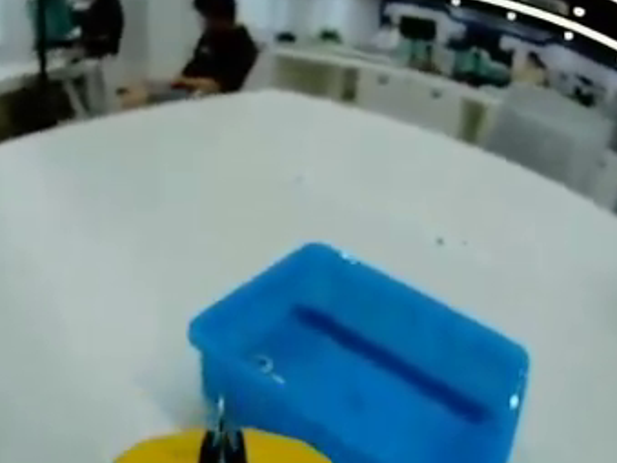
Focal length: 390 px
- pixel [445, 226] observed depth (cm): 45.7
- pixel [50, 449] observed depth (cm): 14.7
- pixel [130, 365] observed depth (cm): 21.3
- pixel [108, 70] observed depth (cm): 195.0
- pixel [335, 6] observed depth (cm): 502.3
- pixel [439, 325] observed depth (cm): 23.3
